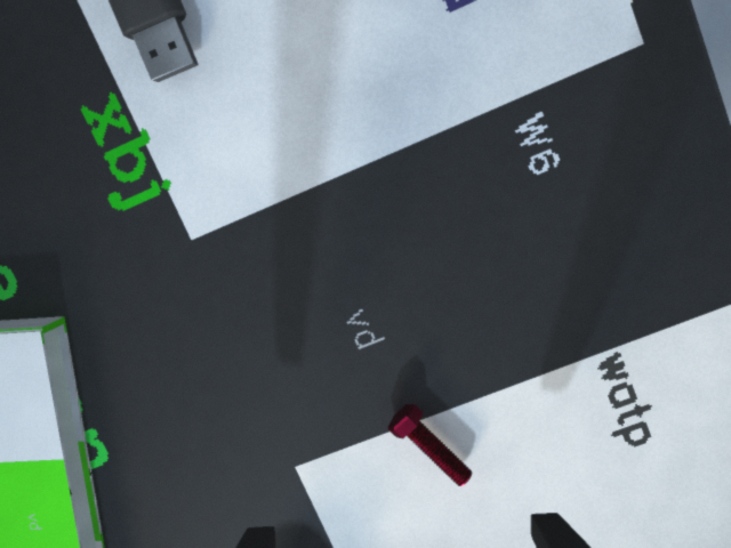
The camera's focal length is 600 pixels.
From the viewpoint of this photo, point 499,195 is 160 millimetres away.
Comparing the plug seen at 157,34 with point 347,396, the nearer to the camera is the plug seen at 157,34.
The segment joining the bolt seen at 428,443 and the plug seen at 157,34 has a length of 129 millimetres.
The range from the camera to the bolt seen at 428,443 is 167 millimetres.
